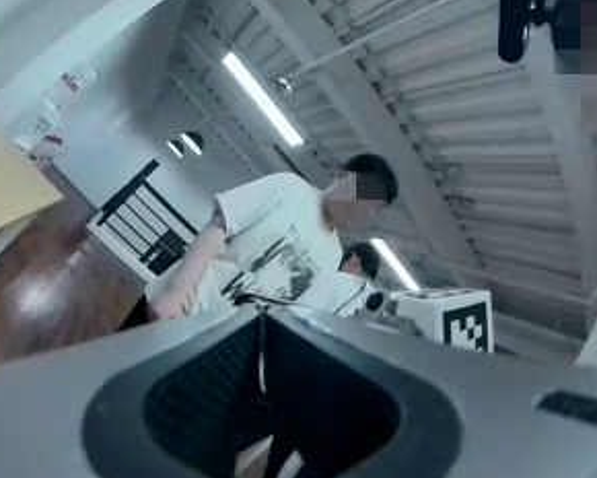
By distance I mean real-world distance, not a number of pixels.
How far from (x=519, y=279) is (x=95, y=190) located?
524.9 cm

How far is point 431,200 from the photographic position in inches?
110.58

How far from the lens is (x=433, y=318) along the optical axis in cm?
21.5

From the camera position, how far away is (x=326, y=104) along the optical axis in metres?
2.93

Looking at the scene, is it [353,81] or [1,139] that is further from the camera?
[353,81]

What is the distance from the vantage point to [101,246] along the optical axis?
3086 mm

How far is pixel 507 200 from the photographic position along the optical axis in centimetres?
235.2

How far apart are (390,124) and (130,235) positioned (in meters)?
3.48

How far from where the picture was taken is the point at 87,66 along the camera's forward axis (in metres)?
1.69

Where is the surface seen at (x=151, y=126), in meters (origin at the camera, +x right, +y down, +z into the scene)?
(-2.016, -1.466, 3.751)

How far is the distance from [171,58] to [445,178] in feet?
12.02

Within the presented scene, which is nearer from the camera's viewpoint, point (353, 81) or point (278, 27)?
point (278, 27)

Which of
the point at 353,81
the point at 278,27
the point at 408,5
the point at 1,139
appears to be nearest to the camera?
the point at 1,139

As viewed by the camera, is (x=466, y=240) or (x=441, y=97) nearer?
(x=441, y=97)

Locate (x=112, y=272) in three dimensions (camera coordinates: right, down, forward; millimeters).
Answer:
(-1819, 411, 2842)

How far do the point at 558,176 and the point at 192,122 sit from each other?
161.54 inches

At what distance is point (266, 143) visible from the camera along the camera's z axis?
13.366ft

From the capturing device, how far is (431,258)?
11.161ft

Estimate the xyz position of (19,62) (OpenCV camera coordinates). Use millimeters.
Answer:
(-1409, -800, 1030)

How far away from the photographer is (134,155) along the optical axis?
12.352ft

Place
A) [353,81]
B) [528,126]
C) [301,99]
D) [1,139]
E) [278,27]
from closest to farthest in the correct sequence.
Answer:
[1,139], [528,126], [278,27], [353,81], [301,99]

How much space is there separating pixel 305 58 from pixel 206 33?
72.15 inches

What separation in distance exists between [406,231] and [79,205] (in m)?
4.12
